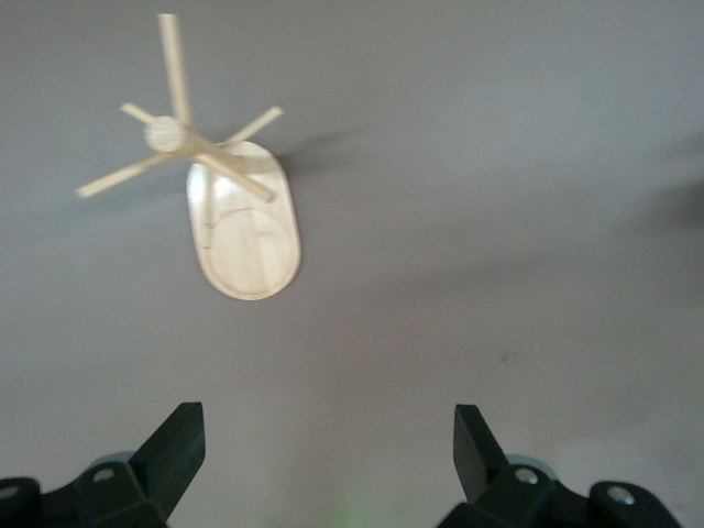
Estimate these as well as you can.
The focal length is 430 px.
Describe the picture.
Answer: A wooden stand with several pegs sits on a plain grey surface, with two black gripper fingers at the bottom of the view.
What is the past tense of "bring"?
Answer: The past tense of "bring" is "brought".
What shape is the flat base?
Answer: A rounded oblong
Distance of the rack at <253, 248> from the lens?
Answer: 58.9 cm
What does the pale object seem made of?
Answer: Light-coloured wood
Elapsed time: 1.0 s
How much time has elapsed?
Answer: The elapsed time is 1.0 s.
